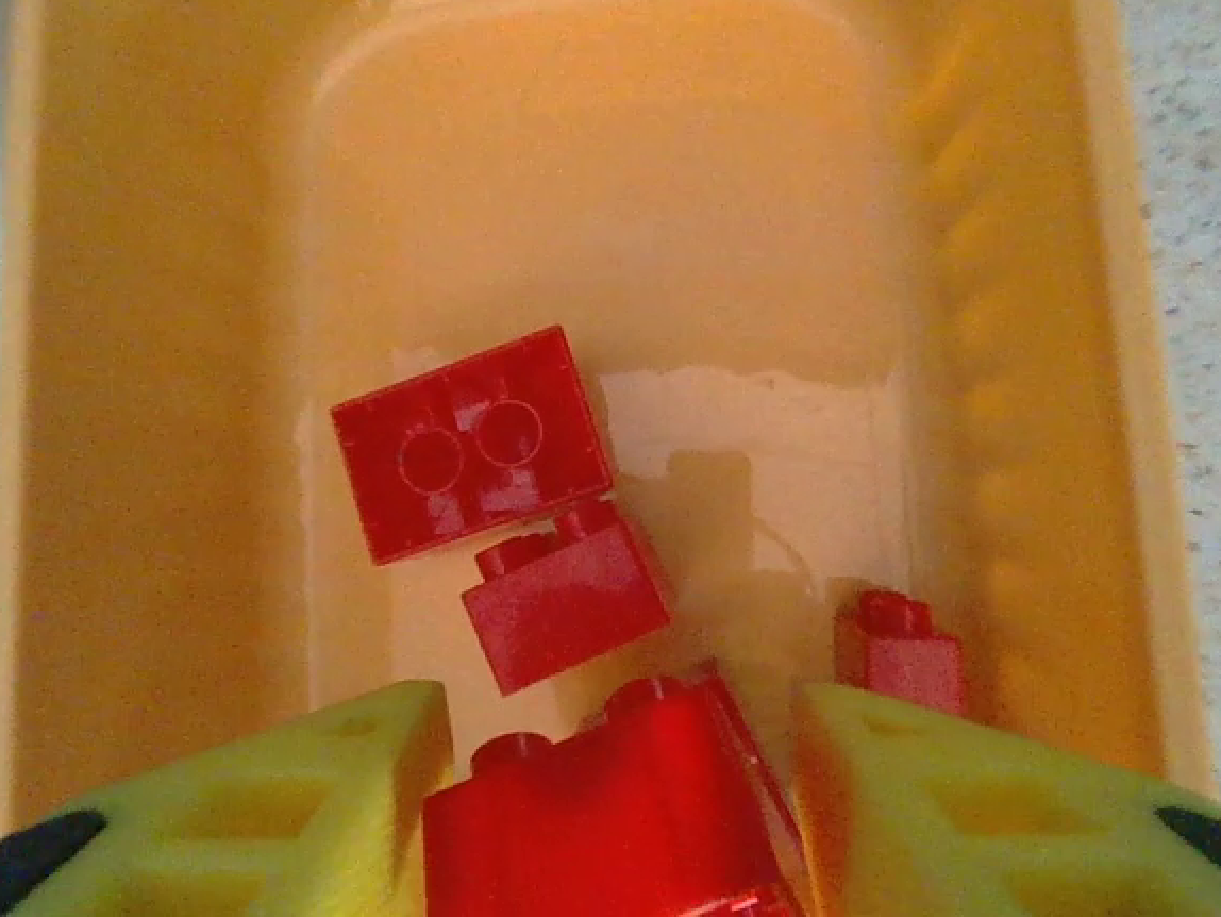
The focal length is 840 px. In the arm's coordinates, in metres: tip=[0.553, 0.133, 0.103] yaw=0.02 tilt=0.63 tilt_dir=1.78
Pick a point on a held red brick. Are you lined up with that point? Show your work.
Held red brick: at (607, 822)
Going straight down, the gripper lands at: (621, 724)
Gap right in the image: about 0.000 m
Gap up in the image: about -0.009 m
Image right, in the arm's axes = (cos(yaw), sin(yaw)) = (cos(0.02), sin(0.02)) = (1.000, 0.020)
Image up, in the arm's axes = (-sin(yaw), cos(yaw)) = (-0.020, 1.000)
Move = gap right * image right + gap up * image up = 0.000 * (1.000, 0.020) + (-0.009) * (-0.020, 1.000) = (0.000, -0.009) m
New position = tip + move = (0.553, 0.133) + (0.000, -0.009) = (0.553, 0.124) m
Length of the move = sqrt(0.000^2 + (-0.009)^2) = 0.009 m
Lined up (within 0.02 m)? 0.009 < 0.02, so yes
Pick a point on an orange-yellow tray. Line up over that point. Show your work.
Orange-yellow tray: at (54, 322)
Going straight down, the gripper lands at: (621, 724)
Gap right in the image: about -0.091 m
Gap up in the image: about 0.056 m
Image right, in the arm's axes = (cos(yaw), sin(yaw)) = (cos(0.02), sin(0.02)) = (1.000, 0.020)
Image up, in the arm's axes = (-sin(yaw), cos(yaw)) = (-0.020, 1.000)
Move = gap right * image right + gap up * image up = -0.091 * (1.000, 0.020) + 0.056 * (-0.020, 1.000) = (-0.092, 0.054) m
New position = tip + move = (0.553, 0.133) + (-0.092, 0.054) = (0.461, 0.187) m
Length of the move = sqrt((-0.092)^2 + 0.054^2) = 0.107 m
Lined up already (within 0.02 m)? 0.107 >= 0.02, so no
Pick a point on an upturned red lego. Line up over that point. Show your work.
Upturned red lego: at (473, 443)
Going straight down, the gripper lands at: (621, 724)
Gap right in the image: about -0.034 m
Gap up in the image: about 0.040 m
Image right, in the arm's axes = (cos(yaw), sin(yaw)) = (cos(0.02), sin(0.02)) = (1.000, 0.020)
Image up, in the arm's axes = (-sin(yaw), cos(yaw)) = (-0.020, 1.000)
Move = gap right * image right + gap up * image up = -0.034 * (1.000, 0.020) + 0.040 * (-0.020, 1.000) = (-0.035, 0.039) m
New position = tip + move = (0.553, 0.133) + (-0.035, 0.039) = (0.518, 0.172) m
Length of the move = sqrt((-0.035)^2 + 0.039^2) = 0.052 m
Lined up already (within 0.02 m)? 0.052 >= 0.02, so no
